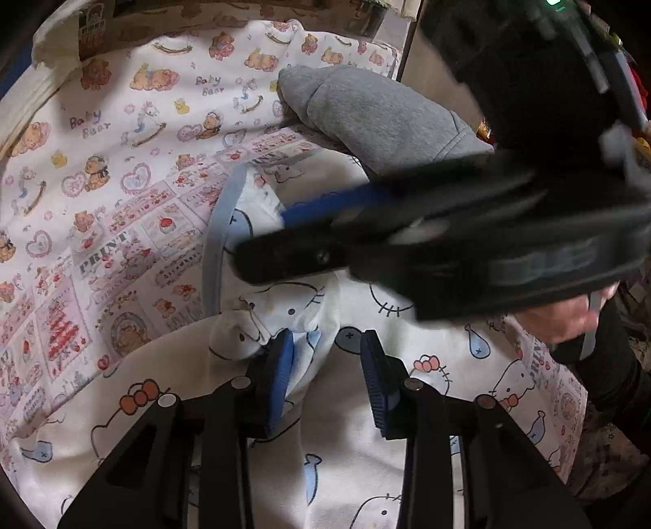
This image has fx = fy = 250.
Find the distance between the spot at pixel column 313, row 477 and the camera.
[A] 16.7 centimetres
[B] 5.3 centimetres
[C] 9.4 centimetres
[D] 29.7 centimetres
=> C
Distance of the spot at pixel column 383, row 143 from the lens?
[A] 7.7 centimetres
[B] 20.1 centimetres
[C] 12.5 centimetres
=> B
Find the distance between the spot at pixel column 186, row 404 and the spot at pixel column 220, row 114.
[A] 60.8 centimetres
[B] 13.0 centimetres
[C] 28.1 centimetres
=> C
In this picture, how far from the camera is the spot at pixel column 271, row 400?
[A] 12.1 centimetres
[B] 7.4 centimetres
=> B
I'd like the distance from the camera to the spot at pixel column 339, row 93.
[A] 20.5 centimetres
[B] 32.7 centimetres
=> A
Compute the depth of the spot at pixel column 220, row 114 in camera coordinates.
[A] 3.4 centimetres
[B] 11.9 centimetres
[C] 6.3 centimetres
[D] 22.5 centimetres
=> D
